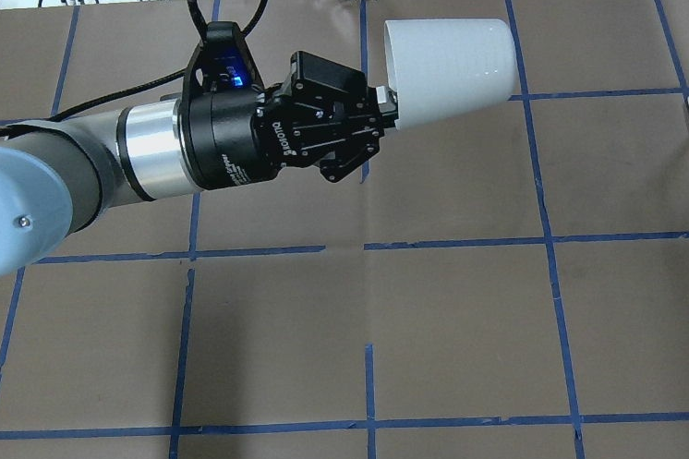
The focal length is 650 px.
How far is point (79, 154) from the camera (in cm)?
45.2
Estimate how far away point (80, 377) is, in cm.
82.9
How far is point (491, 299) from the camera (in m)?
0.84
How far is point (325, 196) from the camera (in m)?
0.92
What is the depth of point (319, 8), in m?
1.06
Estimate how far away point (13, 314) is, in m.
0.87
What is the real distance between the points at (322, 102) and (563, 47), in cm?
66.1
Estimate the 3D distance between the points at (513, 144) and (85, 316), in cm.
64.6
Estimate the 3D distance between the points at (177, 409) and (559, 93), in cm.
70.4
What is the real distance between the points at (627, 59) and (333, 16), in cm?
46.6
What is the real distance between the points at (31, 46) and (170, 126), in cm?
75.9
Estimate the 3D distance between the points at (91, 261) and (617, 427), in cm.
71.7
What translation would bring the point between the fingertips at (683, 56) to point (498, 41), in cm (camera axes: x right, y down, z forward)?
-12.3, -1.1, 0.1
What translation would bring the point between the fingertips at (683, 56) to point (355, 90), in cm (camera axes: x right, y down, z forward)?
-21.8, 1.3, 3.4
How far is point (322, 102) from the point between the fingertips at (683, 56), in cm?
24.8
